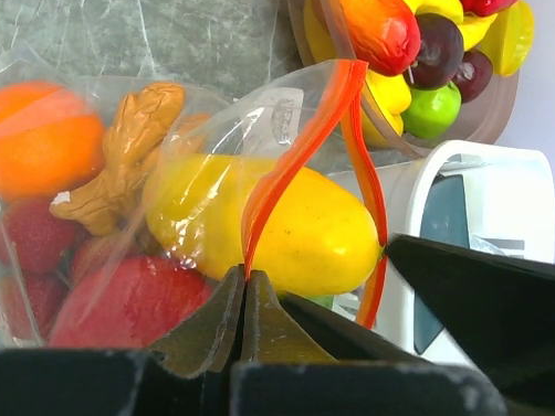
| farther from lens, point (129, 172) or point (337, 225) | point (129, 172) |
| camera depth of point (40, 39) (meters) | 0.291 |
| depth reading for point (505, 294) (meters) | 0.173 |
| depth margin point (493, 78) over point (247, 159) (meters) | 0.404 |
